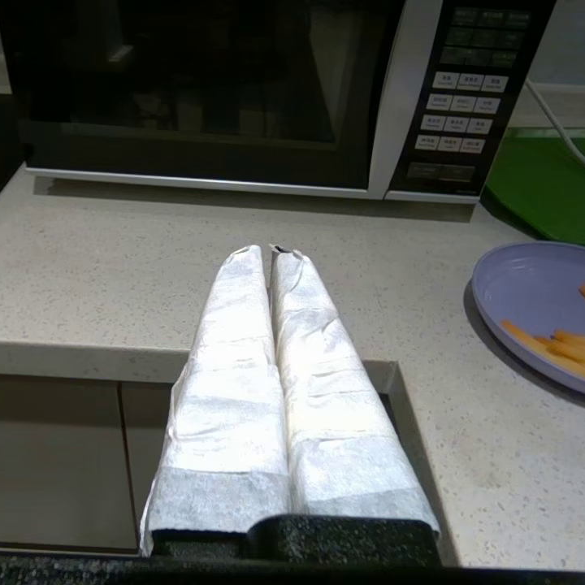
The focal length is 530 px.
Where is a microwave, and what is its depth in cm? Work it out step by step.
Pixel: (262, 90)
Opposite edges: (15, 101), (515, 101)
Size in the image = 515 - 15 = 500 px
Real size ≈ 46.6 cm
Depth = focal length * real size / size in the image = 530 * 46.6 / 500 = 49.4 cm
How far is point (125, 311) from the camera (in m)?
0.432
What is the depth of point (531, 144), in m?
0.718
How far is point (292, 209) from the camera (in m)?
0.571
